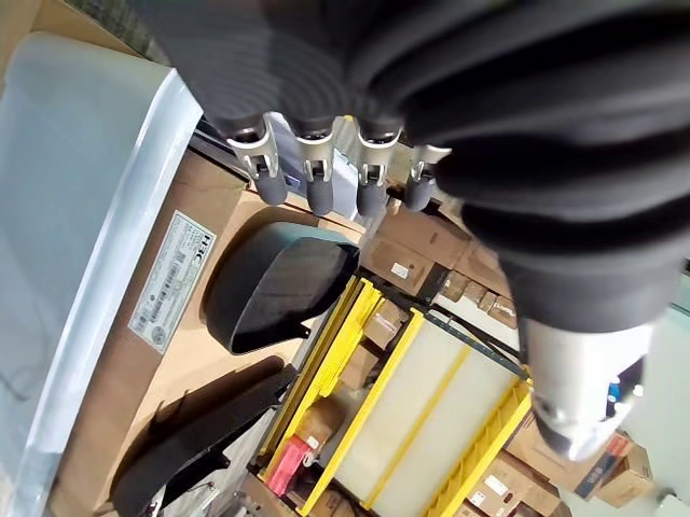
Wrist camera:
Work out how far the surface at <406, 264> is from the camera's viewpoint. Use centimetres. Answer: Close to 208.3 centimetres.
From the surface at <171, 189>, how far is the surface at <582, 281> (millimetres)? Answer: It's about 347 millimetres.
